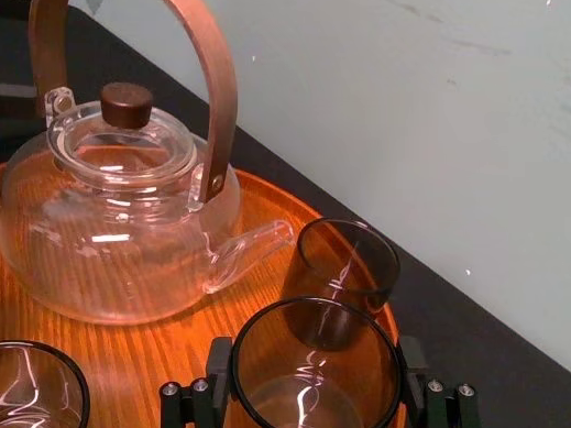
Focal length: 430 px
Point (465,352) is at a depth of 309 mm.
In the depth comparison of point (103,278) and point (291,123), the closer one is point (103,278).
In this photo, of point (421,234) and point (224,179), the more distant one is point (421,234).
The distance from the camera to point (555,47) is 270 mm.
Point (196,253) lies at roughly 245 mm from the camera.
